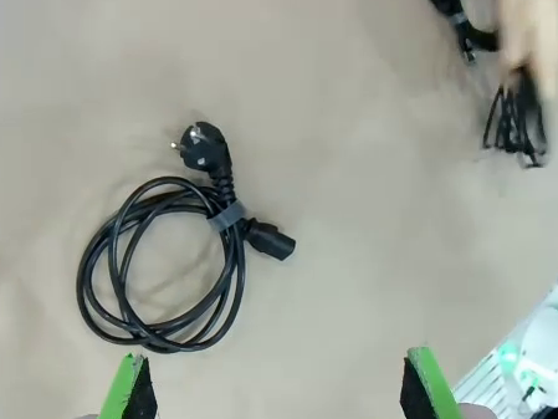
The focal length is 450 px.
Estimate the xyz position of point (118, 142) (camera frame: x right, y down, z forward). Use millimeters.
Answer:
(-123, -53, 331)

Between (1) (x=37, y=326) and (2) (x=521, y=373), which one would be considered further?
(2) (x=521, y=373)

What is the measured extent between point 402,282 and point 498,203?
0.166 m

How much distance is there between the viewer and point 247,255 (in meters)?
0.376

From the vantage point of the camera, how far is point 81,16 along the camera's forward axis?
1.029 feet

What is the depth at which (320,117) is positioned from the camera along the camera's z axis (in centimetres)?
39.4

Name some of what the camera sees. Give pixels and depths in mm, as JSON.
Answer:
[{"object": "plugged coil", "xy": [174, 261], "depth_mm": 353}]

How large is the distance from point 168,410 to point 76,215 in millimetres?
183

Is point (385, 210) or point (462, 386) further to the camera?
point (462, 386)

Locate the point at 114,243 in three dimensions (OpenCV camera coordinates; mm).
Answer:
(-116, 23, 305)

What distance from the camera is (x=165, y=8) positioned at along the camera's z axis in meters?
0.338

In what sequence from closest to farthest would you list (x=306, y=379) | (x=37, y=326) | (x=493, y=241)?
(x=37, y=326)
(x=306, y=379)
(x=493, y=241)

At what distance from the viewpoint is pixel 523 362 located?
28.21 inches

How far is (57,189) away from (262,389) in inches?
9.75

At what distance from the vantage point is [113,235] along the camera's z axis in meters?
0.305

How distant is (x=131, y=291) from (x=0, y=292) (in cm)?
10.7

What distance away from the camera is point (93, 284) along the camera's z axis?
1.079ft

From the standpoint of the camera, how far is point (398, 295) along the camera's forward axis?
438 mm
